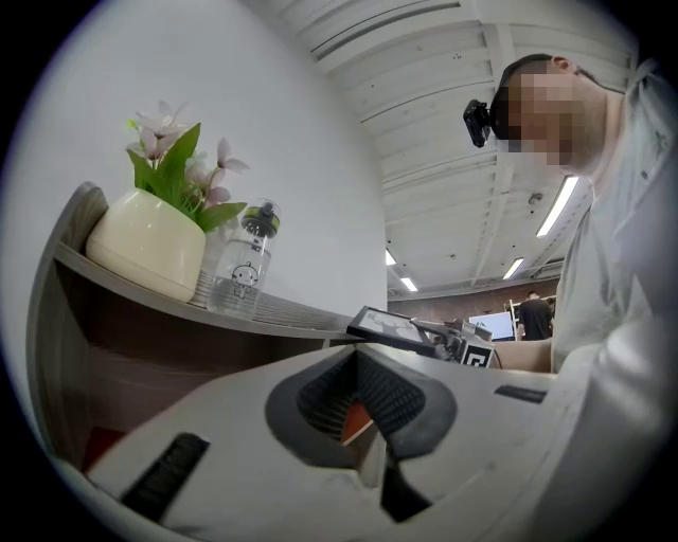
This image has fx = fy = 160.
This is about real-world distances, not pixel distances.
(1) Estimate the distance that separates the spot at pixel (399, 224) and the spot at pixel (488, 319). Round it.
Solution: 4.1m
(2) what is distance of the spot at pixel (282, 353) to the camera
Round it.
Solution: 0.3m
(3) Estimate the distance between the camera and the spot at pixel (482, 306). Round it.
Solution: 4.0m
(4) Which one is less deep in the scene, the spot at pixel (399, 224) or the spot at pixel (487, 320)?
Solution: The spot at pixel (399, 224)
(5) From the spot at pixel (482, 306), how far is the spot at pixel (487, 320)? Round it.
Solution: 0.5m
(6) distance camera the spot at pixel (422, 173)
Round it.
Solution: 1.5m
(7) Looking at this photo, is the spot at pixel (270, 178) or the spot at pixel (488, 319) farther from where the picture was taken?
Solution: The spot at pixel (488, 319)
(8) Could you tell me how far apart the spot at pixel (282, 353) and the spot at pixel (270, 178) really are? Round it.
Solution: 0.4m
